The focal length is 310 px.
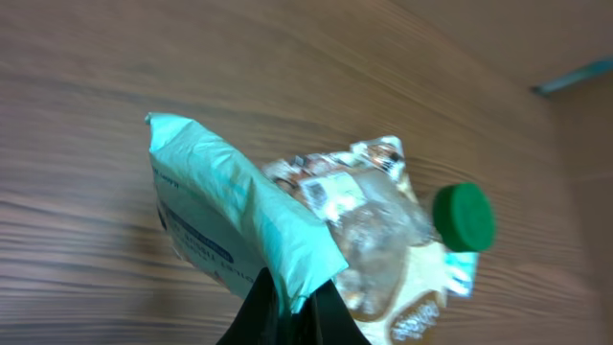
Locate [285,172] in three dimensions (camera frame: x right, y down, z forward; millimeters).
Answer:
(-16, 1, 284)

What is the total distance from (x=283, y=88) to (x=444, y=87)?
292 millimetres

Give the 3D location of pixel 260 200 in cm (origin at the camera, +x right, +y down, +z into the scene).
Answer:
(-1.3, 0.8, 8.9)

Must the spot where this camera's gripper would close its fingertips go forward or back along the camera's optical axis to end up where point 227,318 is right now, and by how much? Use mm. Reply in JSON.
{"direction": "forward", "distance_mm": 140}

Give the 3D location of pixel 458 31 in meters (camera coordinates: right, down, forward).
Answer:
(0.263, -0.238, 0.524)

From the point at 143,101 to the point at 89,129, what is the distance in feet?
0.145

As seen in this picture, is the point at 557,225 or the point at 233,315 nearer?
the point at 233,315

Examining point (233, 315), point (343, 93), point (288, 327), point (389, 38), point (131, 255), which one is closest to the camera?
point (288, 327)

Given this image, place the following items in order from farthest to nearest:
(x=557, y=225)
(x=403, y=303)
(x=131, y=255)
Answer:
1. (x=557, y=225)
2. (x=403, y=303)
3. (x=131, y=255)

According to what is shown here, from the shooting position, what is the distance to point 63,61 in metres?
0.224

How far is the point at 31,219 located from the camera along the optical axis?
0.630ft

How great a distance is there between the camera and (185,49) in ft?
0.906

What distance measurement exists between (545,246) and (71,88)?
0.660 metres

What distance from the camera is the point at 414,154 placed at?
1.307ft

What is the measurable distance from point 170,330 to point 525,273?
48.6 centimetres

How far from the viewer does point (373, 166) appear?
1.008 feet

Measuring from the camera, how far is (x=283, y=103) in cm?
31.5

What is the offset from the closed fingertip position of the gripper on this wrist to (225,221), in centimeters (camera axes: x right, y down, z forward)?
(-2.5, -1.9, 0.5)

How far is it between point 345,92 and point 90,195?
0.271m

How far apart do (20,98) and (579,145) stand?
85.3cm

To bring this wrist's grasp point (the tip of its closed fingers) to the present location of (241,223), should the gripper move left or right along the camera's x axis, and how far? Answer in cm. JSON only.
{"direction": "left", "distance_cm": 1.8}

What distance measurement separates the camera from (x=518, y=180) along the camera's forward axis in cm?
52.3

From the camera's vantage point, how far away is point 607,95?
59.8cm

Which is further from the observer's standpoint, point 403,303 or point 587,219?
point 587,219

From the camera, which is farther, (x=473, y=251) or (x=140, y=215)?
(x=473, y=251)

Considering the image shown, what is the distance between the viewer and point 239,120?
285 millimetres

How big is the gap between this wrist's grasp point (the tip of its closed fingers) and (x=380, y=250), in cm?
19.0
